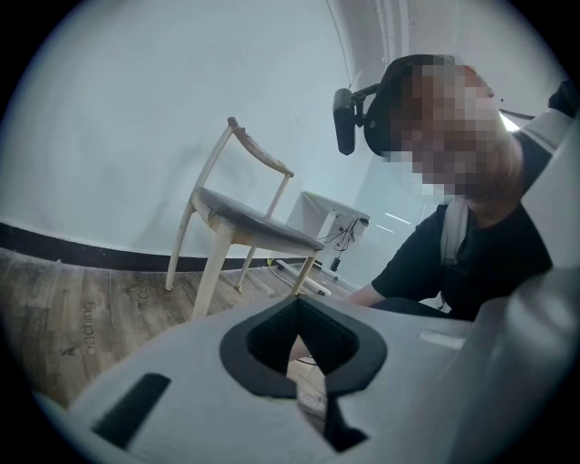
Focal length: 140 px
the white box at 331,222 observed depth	46.0 inches
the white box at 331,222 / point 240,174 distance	32.6 inches
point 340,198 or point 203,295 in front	Point 203,295
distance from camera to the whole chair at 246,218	8.7 inches
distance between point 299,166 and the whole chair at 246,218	36.7 inches
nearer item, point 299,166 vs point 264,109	Point 264,109
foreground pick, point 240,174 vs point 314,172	Point 240,174
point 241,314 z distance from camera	3.1 inches
